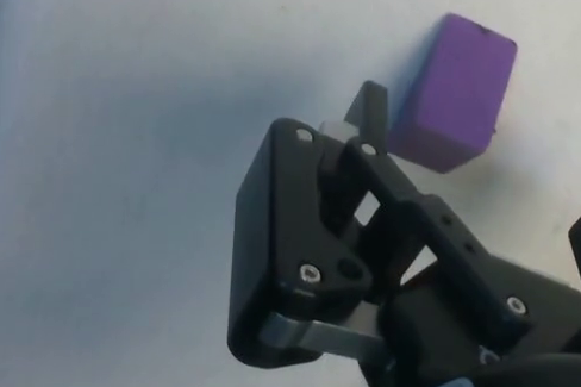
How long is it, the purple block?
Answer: Around 5.7 cm
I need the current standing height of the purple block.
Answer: Around 2.9 cm
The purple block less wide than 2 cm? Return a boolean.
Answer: False
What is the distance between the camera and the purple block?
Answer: Around 25.5 cm
